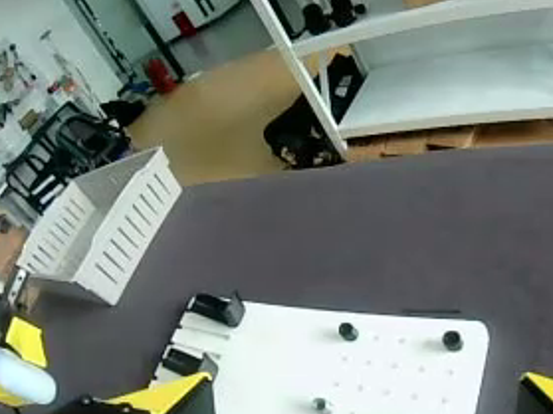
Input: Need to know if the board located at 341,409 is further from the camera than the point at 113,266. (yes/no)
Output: No.
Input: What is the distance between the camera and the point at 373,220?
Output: Around 15.1 inches.
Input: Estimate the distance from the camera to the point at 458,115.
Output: Around 54.9 inches.
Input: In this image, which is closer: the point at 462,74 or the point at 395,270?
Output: The point at 395,270.
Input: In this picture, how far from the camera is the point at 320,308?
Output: Around 13.6 inches.
